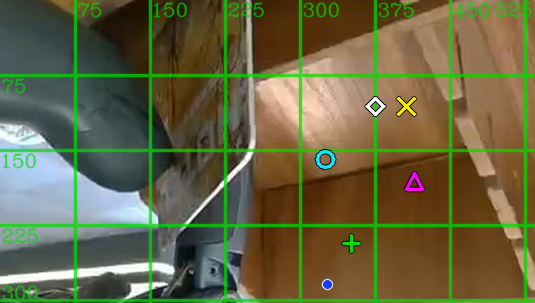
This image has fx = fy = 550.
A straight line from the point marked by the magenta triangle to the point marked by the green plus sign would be 3 centimeters long.
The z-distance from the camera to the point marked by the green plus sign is 22 centimeters.
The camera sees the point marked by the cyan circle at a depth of 23 centimeters.
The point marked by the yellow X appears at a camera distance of 20 centimeters.
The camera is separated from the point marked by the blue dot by 22 centimeters.
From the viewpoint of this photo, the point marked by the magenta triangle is 22 centimeters away.
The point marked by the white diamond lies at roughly 20 centimeters from the camera.
